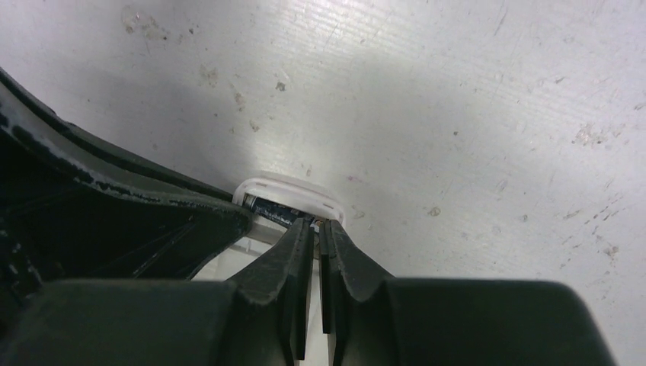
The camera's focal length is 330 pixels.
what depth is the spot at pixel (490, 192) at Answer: 15.7cm.
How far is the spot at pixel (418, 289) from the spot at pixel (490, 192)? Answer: 14.3cm.
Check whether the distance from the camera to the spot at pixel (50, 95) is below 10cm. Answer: Nope.
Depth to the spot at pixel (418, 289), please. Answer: 3.3cm.
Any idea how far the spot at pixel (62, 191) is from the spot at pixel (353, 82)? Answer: 11.2cm.
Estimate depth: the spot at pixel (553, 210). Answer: 15.8cm.
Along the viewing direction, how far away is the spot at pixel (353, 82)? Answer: 14.6cm.
